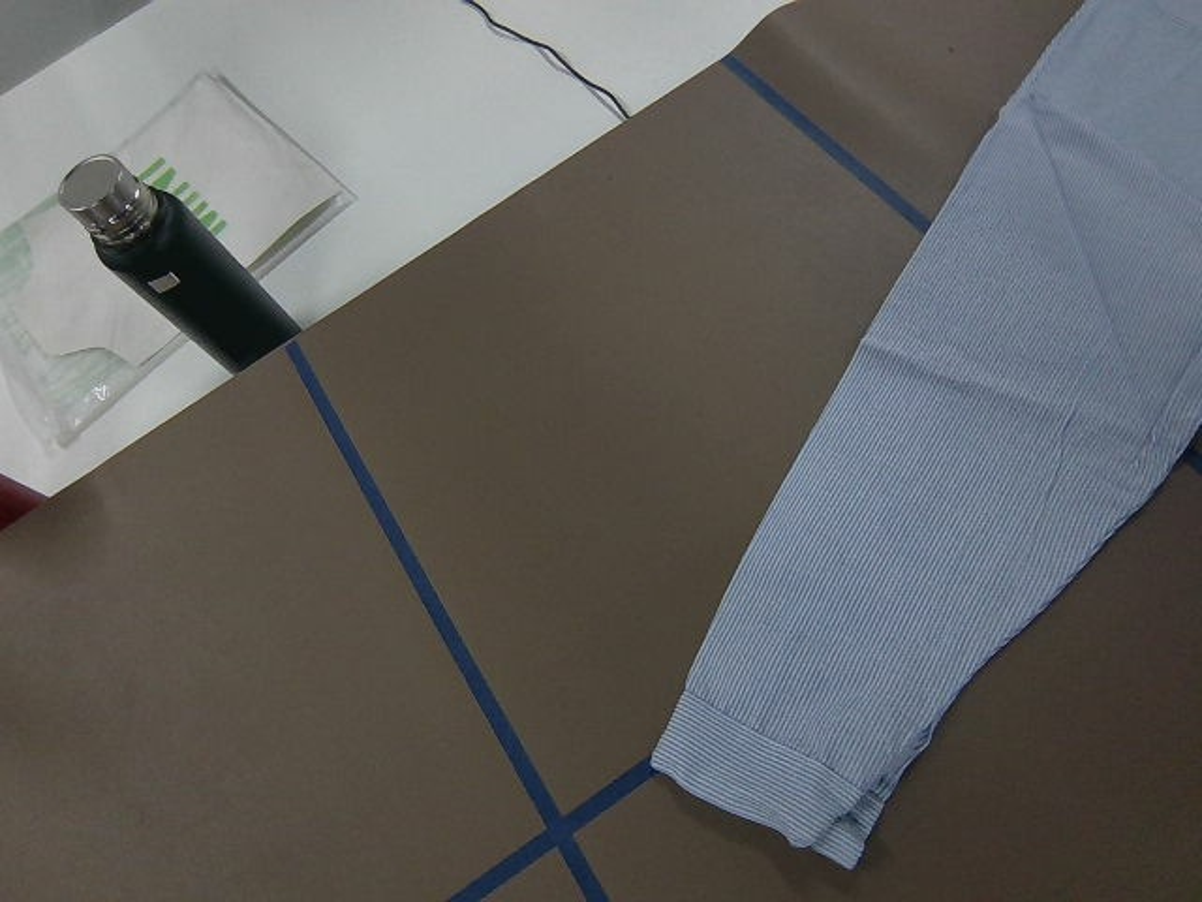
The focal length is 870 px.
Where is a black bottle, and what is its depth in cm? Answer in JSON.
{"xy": [147, 235], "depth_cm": 60.7}
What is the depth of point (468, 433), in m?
0.59
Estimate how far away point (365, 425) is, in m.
0.61
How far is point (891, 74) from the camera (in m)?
0.64
